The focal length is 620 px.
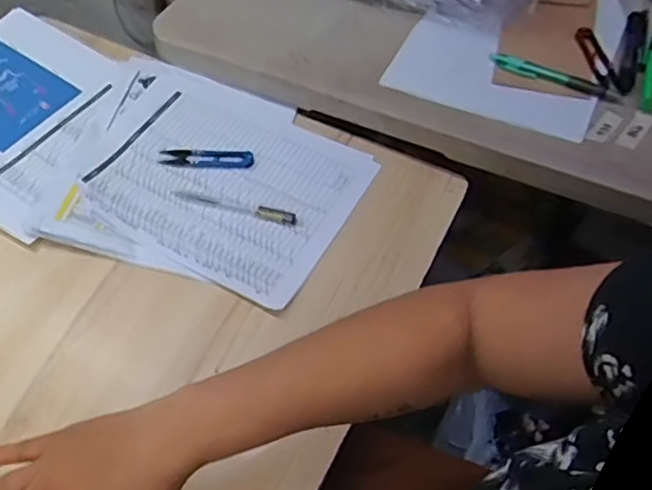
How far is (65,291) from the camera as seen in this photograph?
0.575m

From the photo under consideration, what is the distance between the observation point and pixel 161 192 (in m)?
0.644

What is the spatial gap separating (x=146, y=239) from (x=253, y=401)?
0.904ft

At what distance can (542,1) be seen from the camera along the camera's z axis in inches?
30.01

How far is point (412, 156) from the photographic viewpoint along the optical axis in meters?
0.694

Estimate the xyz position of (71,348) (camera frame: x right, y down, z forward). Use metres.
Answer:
(-0.229, 0.093, 0.546)

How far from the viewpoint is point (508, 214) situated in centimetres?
93.9

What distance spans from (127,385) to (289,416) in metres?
0.205

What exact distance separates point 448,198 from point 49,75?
485 mm

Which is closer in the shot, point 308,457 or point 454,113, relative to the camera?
point 308,457

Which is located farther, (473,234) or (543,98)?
(473,234)

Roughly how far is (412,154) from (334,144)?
8.7 centimetres

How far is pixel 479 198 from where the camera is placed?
3.015ft

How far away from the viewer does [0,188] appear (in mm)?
635

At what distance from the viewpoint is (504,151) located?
62.9 cm

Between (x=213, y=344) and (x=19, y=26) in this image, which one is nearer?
(x=213, y=344)

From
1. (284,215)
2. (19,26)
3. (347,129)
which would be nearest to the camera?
(284,215)

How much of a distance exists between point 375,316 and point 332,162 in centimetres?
30.5

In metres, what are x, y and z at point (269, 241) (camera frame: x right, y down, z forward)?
(-0.056, -0.004, 0.617)

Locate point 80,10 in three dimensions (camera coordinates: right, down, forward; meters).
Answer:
(-0.711, -0.679, 1.796)

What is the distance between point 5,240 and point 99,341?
155 mm

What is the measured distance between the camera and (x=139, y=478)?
1.211ft

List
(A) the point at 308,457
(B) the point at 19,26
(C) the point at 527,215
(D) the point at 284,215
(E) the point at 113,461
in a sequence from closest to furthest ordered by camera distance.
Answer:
1. (E) the point at 113,461
2. (A) the point at 308,457
3. (D) the point at 284,215
4. (B) the point at 19,26
5. (C) the point at 527,215
